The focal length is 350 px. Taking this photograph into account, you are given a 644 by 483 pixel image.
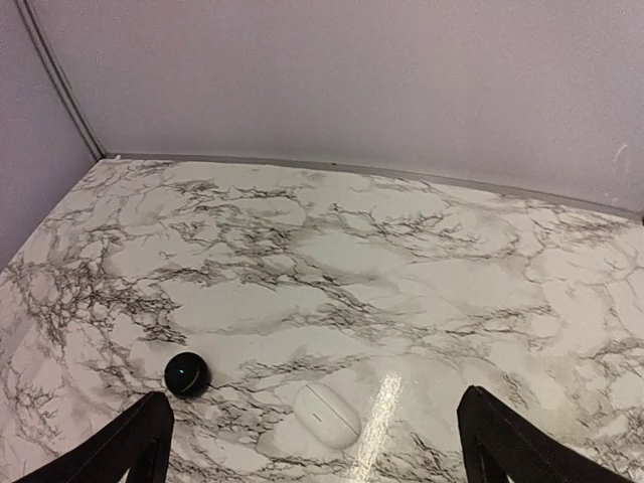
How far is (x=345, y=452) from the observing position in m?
0.260

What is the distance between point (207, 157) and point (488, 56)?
20.32 inches

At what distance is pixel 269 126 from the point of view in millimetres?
550

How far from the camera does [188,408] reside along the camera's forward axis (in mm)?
308

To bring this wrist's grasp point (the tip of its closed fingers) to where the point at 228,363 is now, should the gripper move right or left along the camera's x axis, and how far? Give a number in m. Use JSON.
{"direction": "left", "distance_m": 0.089}

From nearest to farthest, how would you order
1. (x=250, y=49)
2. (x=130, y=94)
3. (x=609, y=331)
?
(x=609, y=331)
(x=250, y=49)
(x=130, y=94)

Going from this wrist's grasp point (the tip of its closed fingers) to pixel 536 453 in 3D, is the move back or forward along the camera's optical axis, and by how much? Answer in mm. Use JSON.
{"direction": "back", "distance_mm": 38}

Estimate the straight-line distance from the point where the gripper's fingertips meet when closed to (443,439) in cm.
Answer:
22.7

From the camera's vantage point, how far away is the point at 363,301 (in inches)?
14.28

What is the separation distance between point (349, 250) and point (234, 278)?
0.143m

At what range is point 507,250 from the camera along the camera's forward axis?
369mm

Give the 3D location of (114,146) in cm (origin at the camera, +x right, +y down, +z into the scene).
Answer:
(-50.5, -23.5, 75.9)

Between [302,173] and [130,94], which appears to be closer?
[302,173]

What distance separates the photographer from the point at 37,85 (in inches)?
23.07

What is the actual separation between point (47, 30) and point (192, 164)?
20.56 inches

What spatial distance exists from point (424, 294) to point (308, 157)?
31.5 cm

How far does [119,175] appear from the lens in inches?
26.00

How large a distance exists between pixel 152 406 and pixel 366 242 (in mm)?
352

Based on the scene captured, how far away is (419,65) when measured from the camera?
0.386 metres

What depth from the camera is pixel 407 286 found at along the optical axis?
1.198 ft

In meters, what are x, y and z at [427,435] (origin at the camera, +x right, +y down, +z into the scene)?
(0.098, 0.169, 0.256)

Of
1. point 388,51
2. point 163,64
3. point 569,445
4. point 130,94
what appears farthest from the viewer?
point 130,94

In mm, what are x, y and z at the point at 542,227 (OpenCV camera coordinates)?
(295, -14, 378)

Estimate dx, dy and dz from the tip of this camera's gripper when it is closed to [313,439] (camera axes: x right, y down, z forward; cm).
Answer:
(-0.1, 12.5, 17.9)

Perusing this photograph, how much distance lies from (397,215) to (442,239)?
6.8 cm

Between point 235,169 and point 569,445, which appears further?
point 235,169

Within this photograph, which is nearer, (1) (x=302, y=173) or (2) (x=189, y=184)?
(1) (x=302, y=173)
